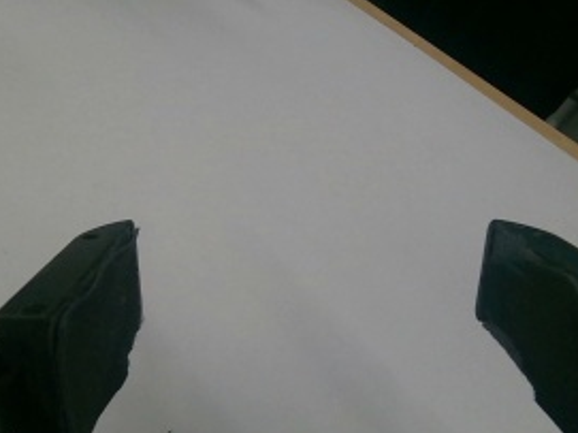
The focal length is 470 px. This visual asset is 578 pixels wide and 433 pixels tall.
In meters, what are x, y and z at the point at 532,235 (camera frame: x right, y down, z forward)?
(0.045, 0.004, 0.087)

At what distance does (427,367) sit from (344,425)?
49mm

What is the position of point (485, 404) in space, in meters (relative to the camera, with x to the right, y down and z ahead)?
(0.079, 0.076, 0.191)

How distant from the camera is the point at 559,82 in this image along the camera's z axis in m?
1.581

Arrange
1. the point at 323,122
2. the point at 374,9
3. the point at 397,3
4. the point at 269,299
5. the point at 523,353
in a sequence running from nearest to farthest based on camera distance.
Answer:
the point at 523,353, the point at 269,299, the point at 323,122, the point at 374,9, the point at 397,3

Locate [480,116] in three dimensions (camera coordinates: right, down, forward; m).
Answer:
(0.158, -0.083, 0.389)

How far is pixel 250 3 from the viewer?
393 millimetres

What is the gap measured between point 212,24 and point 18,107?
17.3 centimetres

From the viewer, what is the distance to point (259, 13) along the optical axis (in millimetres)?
382

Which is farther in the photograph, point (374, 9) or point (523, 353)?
point (374, 9)

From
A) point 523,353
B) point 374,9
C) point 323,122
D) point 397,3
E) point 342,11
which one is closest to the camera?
point 523,353

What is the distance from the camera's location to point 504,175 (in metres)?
0.330

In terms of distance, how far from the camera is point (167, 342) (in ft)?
0.525

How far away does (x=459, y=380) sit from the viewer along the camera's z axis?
19.4cm

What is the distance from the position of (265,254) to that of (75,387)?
141 mm

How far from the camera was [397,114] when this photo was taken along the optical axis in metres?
0.341

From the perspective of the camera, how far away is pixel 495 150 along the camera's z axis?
0.355 m

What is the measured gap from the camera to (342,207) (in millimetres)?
245

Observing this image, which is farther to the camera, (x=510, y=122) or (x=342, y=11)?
(x=342, y=11)

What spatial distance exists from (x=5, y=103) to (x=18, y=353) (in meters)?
0.192

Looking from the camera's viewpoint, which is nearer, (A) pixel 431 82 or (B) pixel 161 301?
(B) pixel 161 301

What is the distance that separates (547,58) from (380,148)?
163.1 cm

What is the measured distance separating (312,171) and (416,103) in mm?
152
